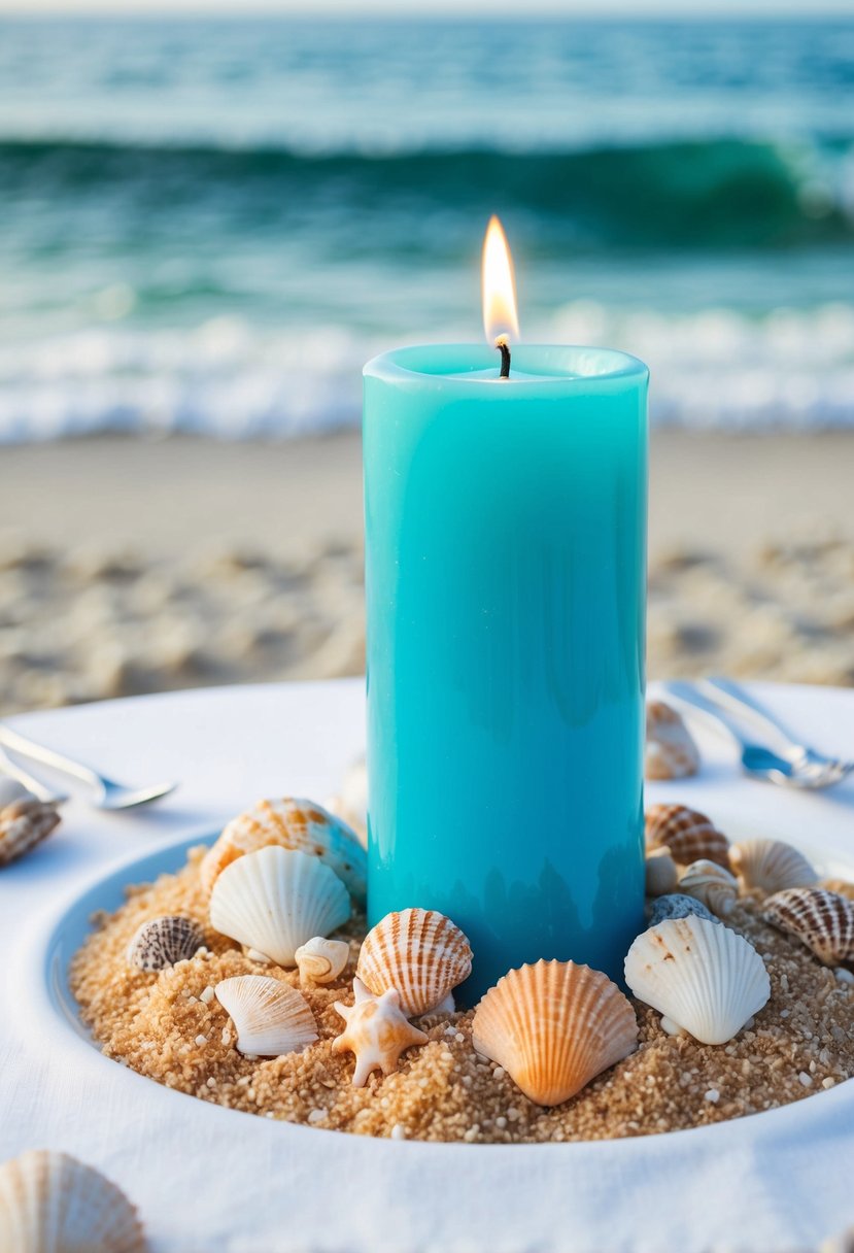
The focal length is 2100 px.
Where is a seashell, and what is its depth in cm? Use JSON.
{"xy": [553, 1027], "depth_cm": 51.6}
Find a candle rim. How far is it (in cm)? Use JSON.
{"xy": [485, 359], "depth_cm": 57.7}
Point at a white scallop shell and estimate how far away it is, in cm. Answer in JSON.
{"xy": [697, 978], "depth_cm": 53.2}
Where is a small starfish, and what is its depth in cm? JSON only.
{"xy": [375, 1031], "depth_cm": 52.7}
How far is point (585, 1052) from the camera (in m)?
0.52
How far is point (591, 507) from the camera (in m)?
0.53
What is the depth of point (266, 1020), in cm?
54.0
